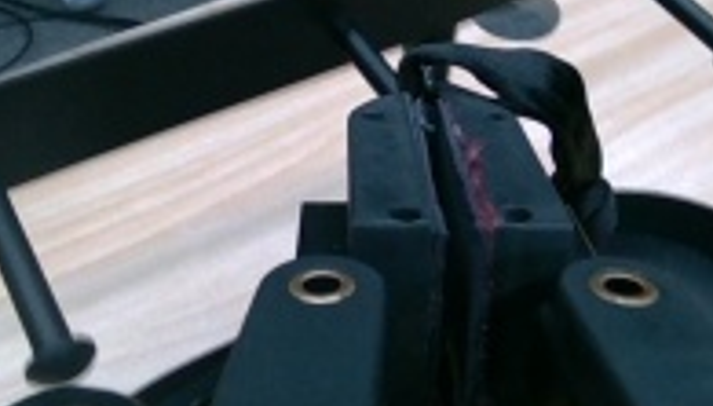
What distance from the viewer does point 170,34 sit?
12.3 centimetres

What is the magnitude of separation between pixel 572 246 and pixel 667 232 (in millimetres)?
267

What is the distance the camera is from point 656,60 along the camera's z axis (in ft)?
1.308

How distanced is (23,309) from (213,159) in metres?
0.274

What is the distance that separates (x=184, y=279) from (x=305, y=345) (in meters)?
0.265

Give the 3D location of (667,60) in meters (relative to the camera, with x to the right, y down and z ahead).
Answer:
(0.158, -0.073, 0.399)

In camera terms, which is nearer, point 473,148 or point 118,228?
point 473,148

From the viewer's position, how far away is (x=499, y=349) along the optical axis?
0.085 m

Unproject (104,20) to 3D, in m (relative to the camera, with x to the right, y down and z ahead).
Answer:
(-0.425, -0.307, 1.306)

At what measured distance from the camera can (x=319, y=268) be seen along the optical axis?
0.076 meters

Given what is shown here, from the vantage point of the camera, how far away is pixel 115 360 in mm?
302

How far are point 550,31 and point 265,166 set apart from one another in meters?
0.169

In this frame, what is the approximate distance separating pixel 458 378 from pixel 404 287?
0.044 ft

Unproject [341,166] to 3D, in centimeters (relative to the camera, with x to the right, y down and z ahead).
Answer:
(-0.7, -1.7, 35.7)

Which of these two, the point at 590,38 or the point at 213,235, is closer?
the point at 213,235

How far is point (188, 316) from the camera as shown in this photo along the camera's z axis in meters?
0.313

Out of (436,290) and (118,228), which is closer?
(436,290)

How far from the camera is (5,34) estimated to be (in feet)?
4.255

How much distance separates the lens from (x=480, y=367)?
0.280 ft

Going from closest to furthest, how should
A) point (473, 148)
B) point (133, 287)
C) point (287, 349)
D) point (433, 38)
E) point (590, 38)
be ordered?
point (287, 349)
point (473, 148)
point (433, 38)
point (133, 287)
point (590, 38)

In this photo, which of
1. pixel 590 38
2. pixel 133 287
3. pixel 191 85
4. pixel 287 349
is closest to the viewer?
pixel 287 349

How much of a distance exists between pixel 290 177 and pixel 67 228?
3.80 inches

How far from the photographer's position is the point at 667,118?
377 millimetres
